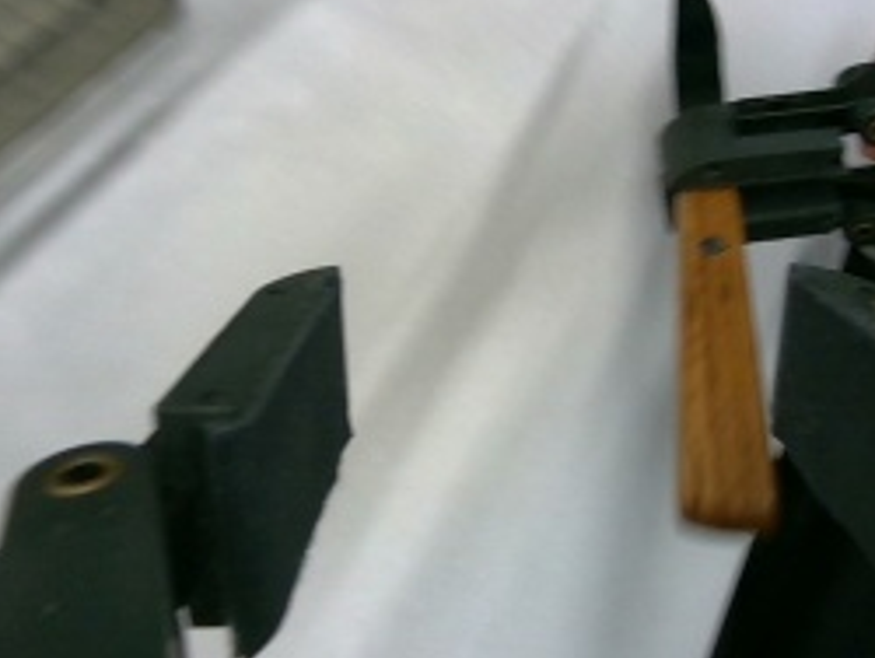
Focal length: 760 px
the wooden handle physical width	1.5 cm
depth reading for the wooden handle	13.5 cm
